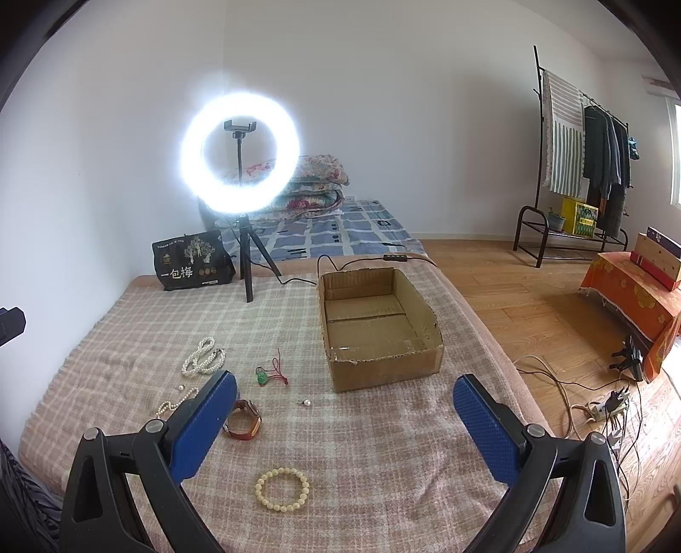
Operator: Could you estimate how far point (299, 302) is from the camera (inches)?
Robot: 22.5 inches
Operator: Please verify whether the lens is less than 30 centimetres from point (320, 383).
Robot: nope
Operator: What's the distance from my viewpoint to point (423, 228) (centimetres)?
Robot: 187.1 centimetres
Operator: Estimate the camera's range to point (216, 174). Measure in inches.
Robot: 53.2 inches
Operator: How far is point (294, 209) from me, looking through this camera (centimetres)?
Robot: 128.6 centimetres
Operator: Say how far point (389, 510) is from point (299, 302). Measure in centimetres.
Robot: 44.7 centimetres
